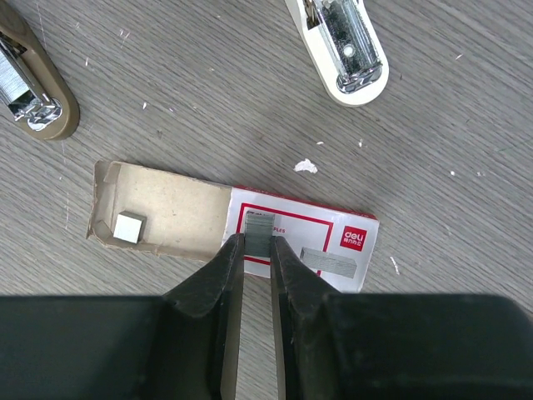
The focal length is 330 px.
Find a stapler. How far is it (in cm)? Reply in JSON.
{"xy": [337, 33], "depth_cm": 13.5}
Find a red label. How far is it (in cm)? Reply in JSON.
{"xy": [354, 237], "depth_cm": 14.6}
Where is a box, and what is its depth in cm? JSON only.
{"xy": [193, 214], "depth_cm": 16.1}
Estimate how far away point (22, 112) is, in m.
0.145
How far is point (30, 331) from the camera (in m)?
0.032
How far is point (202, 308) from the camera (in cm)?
6.9
